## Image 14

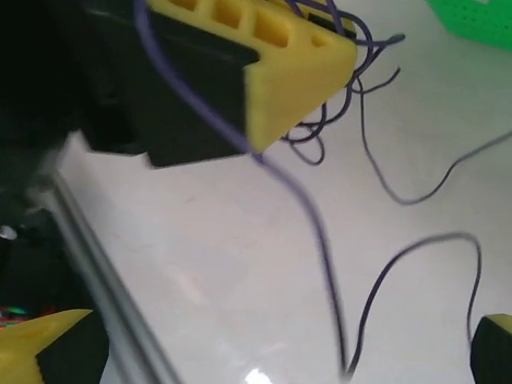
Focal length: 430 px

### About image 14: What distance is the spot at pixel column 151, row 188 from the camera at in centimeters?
around 43.0 cm

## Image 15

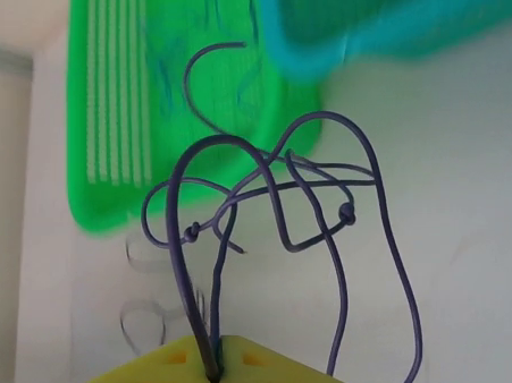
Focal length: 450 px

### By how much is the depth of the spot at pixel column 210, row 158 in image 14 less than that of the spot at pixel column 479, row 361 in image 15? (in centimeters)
13.0 cm

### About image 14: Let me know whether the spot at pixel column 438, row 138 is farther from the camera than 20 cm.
yes

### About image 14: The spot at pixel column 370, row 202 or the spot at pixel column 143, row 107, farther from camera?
the spot at pixel column 370, row 202

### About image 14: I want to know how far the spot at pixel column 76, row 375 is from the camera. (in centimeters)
around 8.6 cm

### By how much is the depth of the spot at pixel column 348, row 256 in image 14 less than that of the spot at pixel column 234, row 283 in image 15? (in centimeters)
9.6 cm

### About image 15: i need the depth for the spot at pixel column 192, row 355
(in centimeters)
around 8.1 cm

